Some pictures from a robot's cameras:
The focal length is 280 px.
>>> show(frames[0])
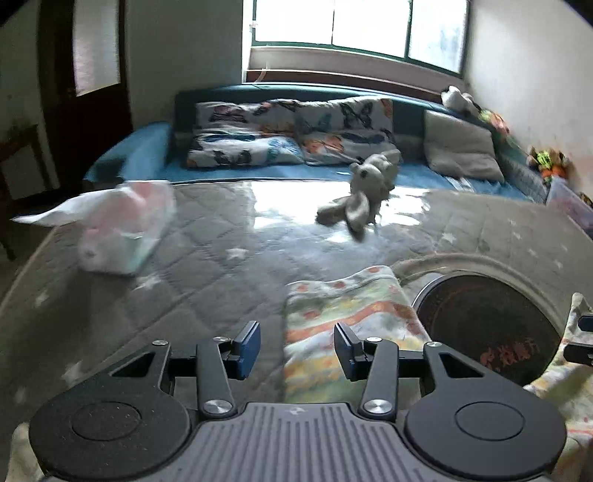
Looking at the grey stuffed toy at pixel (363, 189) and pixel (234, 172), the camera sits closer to the grey stuffed toy at pixel (363, 189).
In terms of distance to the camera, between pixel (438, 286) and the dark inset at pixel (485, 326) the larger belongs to pixel (438, 286).
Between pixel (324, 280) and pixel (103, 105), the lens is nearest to pixel (324, 280).
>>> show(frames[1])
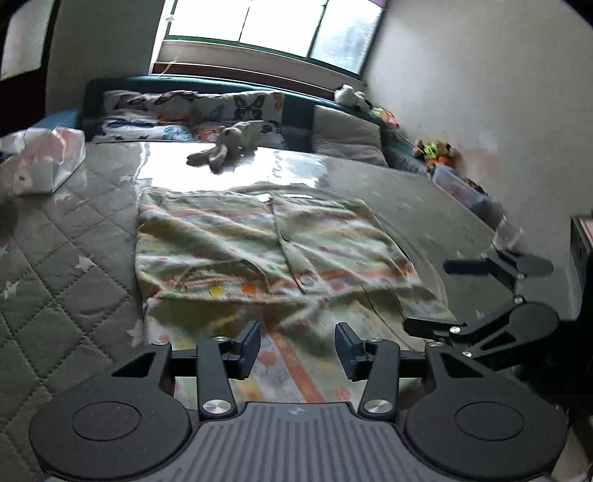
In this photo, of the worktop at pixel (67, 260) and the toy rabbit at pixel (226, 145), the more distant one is the toy rabbit.
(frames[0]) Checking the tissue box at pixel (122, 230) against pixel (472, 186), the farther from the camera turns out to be pixel (472, 186).
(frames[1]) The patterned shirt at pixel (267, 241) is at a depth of 294 mm.
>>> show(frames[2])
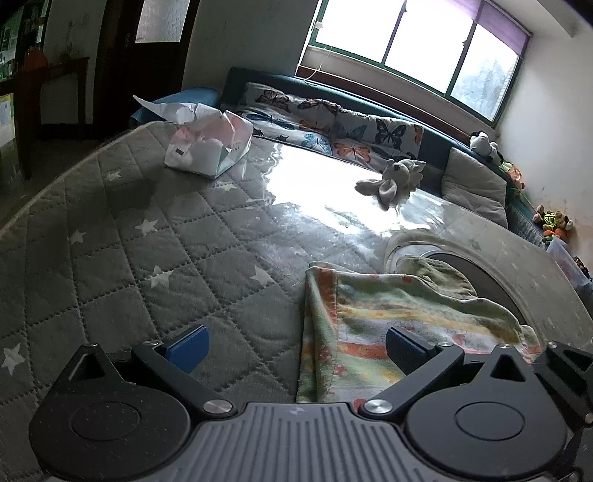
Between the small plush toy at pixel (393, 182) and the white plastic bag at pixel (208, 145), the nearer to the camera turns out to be the white plastic bag.
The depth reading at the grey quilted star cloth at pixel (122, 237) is 217 mm.
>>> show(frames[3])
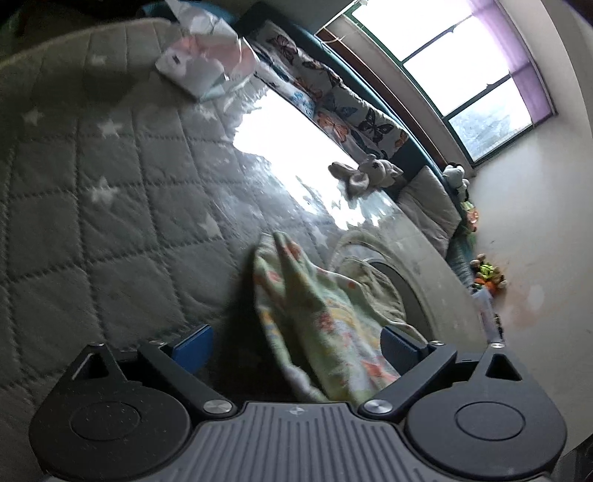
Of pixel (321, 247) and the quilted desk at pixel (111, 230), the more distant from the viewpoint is pixel (321, 247).
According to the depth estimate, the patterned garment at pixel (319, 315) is 185 mm from the camera.
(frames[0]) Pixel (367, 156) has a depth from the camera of 1394 mm.
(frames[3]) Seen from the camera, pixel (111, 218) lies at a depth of 144 mm.
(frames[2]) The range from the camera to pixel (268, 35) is 1313 mm.
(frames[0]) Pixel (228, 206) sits 361 mm from the camera.
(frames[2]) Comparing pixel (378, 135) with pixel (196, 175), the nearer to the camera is pixel (196, 175).
